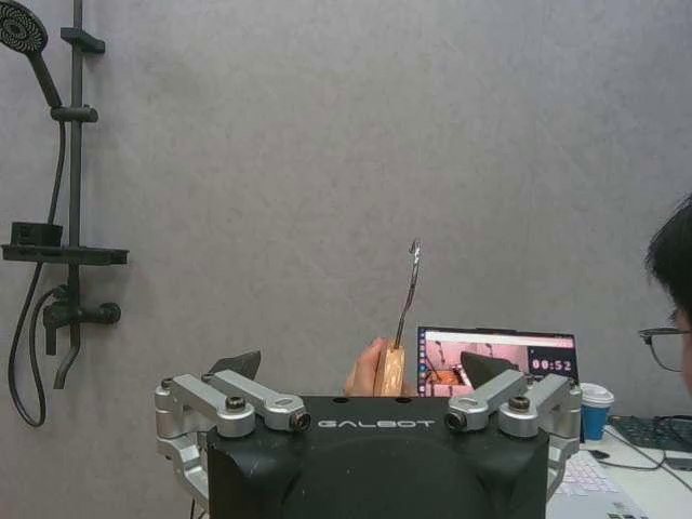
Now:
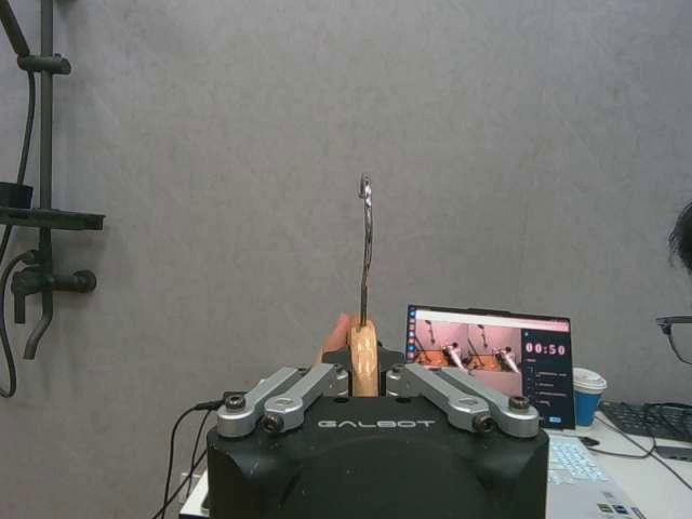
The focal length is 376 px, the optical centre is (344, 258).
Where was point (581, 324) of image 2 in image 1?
[585, 340]
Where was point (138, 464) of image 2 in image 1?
[162, 489]
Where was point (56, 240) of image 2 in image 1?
[84, 275]
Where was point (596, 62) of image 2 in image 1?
[584, 92]
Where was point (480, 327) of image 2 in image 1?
[488, 345]
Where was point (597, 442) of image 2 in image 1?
[607, 455]
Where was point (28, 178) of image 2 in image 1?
[58, 218]
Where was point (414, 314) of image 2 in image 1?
[424, 335]
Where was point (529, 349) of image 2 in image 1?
[536, 366]
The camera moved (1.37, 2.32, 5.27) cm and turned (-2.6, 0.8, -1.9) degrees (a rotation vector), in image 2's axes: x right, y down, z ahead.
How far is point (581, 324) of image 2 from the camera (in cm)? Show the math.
In image 1: (585, 340)
Lens distortion: small
Without the rotation = (585, 340) rotated by (2.6, -0.8, 1.9) degrees = (573, 329)
Parallax in x = 573 - 581 = -8 px, too small to triangulate
Estimated depth ≈ 98.6 cm
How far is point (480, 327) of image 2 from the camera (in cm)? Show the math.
In image 1: (488, 345)
Lens distortion: small
Without the rotation = (488, 345) rotated by (2.6, -0.8, 1.9) degrees = (478, 331)
Parallax in y = 331 - 327 = 4 px, too small to triangulate
Estimated depth ≈ 81.8 cm
